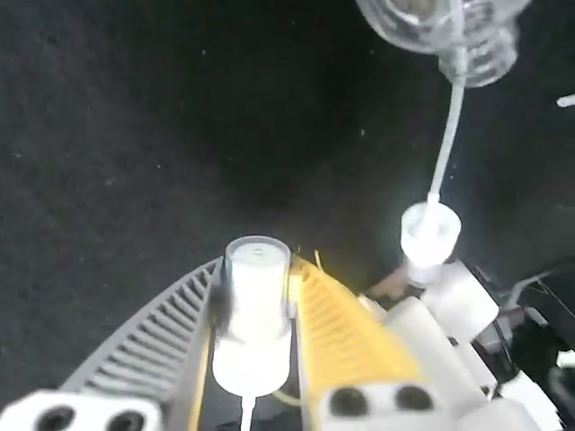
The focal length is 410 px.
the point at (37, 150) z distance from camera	4.9 inches.
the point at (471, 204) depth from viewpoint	7.5 inches.
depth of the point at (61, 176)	5.2 inches.
